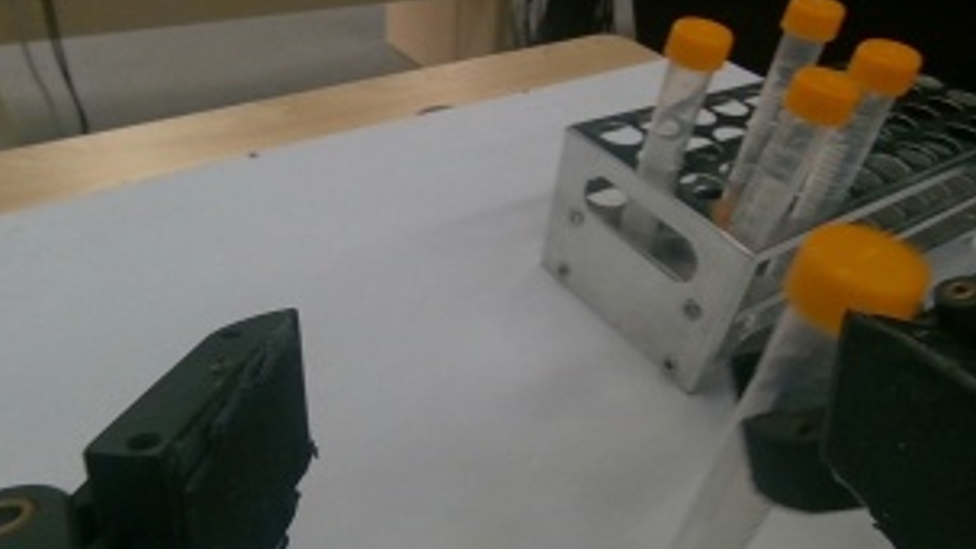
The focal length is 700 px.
Let me know the depth of the orange cap at (x=862, y=271). Report lengths in m.
Roughly 0.111 m from the viewpoint.
For the orange cap at (x=862, y=271), is its width over 0.05 m? (Y/N)
N
